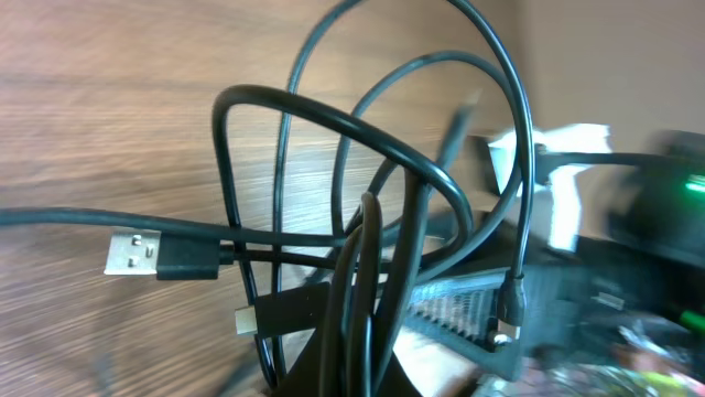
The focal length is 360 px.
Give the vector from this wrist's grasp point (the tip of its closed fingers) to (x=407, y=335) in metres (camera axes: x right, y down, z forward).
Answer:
(0.062, 0.122, 0.313)

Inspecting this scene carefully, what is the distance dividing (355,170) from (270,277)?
139 millimetres

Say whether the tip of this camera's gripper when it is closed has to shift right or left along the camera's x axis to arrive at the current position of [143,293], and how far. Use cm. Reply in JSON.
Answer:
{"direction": "left", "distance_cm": 13.2}

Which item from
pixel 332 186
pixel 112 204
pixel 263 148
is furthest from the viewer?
pixel 332 186

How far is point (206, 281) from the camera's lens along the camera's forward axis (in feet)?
0.832

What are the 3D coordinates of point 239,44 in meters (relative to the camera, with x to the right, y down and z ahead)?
(-0.090, -0.123, 0.282)

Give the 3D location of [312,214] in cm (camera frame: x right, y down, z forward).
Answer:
(-3.7, 1.3, 32.4)

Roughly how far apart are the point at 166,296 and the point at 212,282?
3.1 centimetres

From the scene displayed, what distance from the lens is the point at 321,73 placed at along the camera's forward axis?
34.1cm

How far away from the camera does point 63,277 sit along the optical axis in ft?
0.646

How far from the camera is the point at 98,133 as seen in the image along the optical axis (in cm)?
21.2

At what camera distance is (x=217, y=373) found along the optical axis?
0.255 meters

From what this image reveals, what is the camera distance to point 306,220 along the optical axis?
0.320m

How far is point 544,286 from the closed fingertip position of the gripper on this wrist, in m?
0.111

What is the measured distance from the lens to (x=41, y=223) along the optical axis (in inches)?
7.50

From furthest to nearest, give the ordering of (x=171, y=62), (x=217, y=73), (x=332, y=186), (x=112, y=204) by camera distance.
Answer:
(x=332, y=186), (x=217, y=73), (x=171, y=62), (x=112, y=204)

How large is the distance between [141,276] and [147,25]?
0.164 meters

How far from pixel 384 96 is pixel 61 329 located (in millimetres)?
346

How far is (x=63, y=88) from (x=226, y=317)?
0.579 feet

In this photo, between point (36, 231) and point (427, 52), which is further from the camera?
point (427, 52)

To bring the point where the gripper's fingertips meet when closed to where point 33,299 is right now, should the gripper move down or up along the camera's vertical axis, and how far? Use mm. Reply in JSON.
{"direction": "down", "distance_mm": 19}

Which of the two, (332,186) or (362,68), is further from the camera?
(362,68)

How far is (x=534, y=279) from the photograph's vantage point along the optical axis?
0.520 feet

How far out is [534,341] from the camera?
170 millimetres

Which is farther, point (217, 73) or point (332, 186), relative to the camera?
point (332, 186)

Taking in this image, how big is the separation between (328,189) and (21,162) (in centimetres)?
21.6

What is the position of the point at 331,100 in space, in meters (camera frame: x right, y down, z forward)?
(-0.022, -0.096, 0.349)
